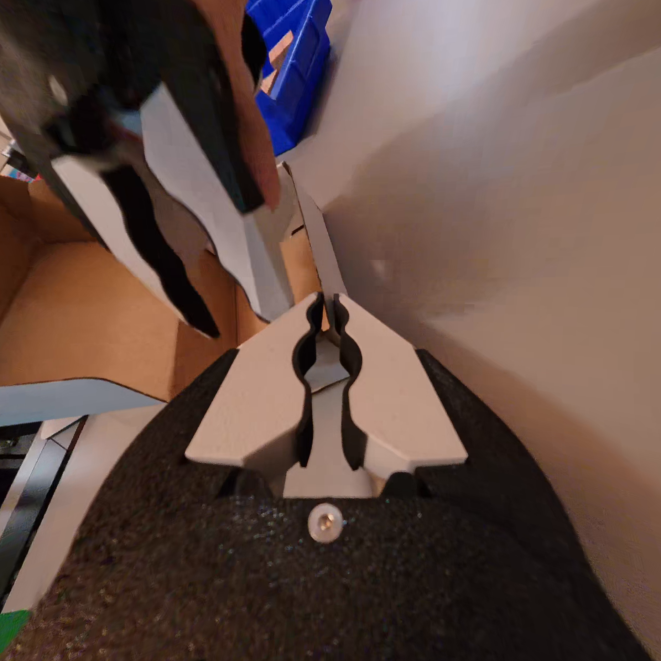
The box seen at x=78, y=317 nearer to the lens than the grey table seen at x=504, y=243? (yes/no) no
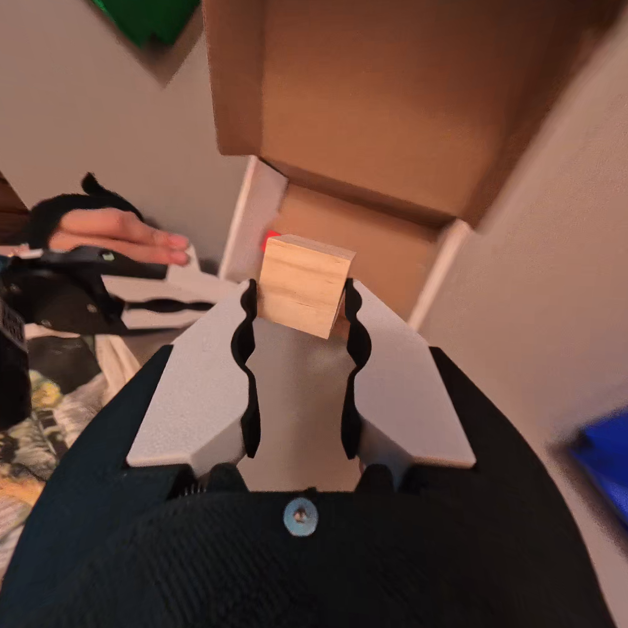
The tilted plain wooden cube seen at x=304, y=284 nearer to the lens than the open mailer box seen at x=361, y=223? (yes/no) yes
